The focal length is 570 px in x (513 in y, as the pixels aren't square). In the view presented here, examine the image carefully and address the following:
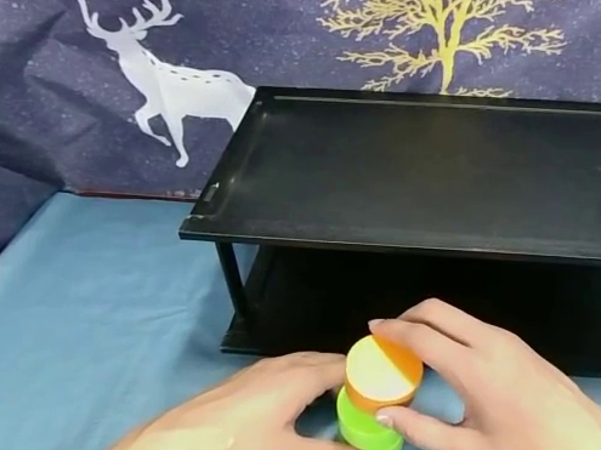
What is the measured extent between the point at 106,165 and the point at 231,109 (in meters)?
0.198

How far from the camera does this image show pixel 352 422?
1.461 ft

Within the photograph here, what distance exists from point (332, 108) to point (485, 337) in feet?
0.990

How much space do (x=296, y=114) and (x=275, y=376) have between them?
26.4 cm

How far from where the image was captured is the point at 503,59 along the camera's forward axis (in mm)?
503

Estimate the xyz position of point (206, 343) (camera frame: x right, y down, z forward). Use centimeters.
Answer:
(-8.6, 12.4, 58.8)

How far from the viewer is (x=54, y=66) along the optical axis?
623 millimetres

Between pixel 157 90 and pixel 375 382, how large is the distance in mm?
417

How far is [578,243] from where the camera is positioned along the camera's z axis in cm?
39.4

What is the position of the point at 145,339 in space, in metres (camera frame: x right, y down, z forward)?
(-0.143, 0.119, 0.598)

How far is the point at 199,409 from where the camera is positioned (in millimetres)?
427

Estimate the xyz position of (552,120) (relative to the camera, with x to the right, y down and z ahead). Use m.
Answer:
(0.250, -0.115, 0.527)

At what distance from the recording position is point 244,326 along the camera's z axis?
0.591 meters

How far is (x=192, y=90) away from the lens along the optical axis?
623 mm

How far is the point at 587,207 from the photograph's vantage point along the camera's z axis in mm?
425

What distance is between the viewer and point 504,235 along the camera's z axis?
1.342 feet
